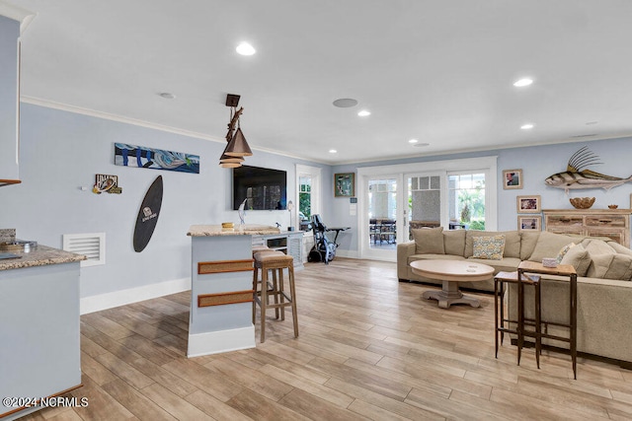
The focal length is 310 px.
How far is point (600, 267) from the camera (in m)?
2.564
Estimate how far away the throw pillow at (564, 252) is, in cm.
324.2
